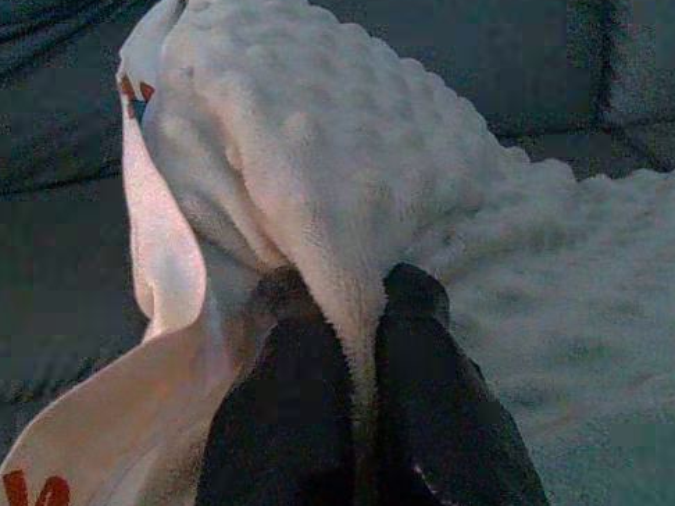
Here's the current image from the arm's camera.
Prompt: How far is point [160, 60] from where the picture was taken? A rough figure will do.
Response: about 5 in

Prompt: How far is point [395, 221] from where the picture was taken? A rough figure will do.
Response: about 4 in

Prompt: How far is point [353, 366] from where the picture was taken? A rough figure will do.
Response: about 3 in

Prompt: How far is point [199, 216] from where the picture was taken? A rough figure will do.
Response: about 4 in

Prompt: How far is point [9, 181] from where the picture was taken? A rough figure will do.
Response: about 24 in

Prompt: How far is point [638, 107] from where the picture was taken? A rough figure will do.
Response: about 28 in

